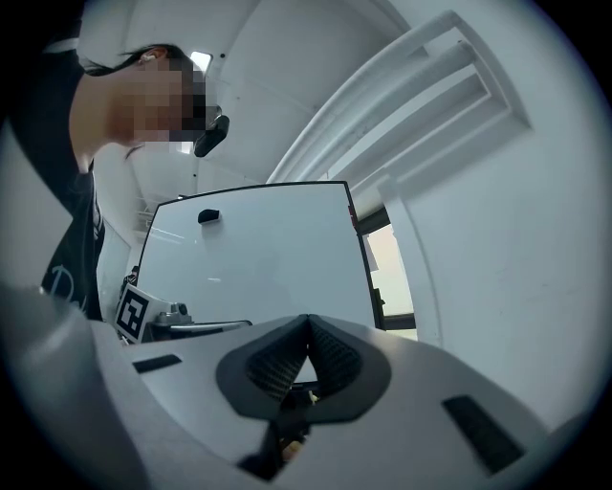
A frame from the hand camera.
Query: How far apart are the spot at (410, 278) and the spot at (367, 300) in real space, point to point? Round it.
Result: 32 cm
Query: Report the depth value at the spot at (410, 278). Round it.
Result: 64 cm
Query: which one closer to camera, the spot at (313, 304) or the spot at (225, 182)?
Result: the spot at (313, 304)
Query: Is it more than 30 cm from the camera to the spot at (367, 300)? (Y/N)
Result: Y
